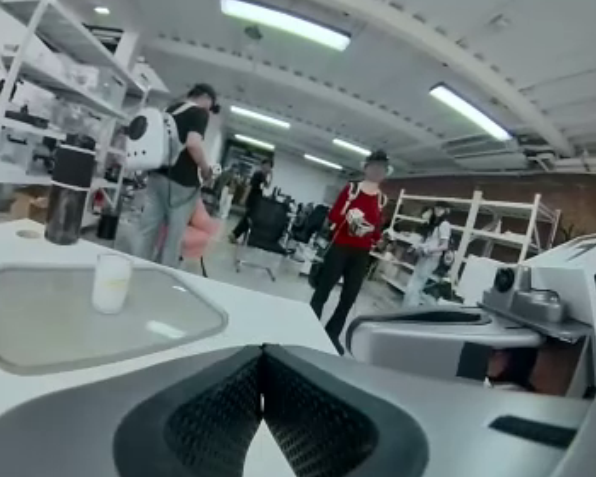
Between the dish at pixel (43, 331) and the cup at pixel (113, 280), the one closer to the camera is the dish.
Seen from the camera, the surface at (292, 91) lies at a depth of 3.87 m.
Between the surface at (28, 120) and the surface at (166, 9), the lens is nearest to the surface at (28, 120).
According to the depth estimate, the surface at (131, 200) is 4.17 m from the camera.
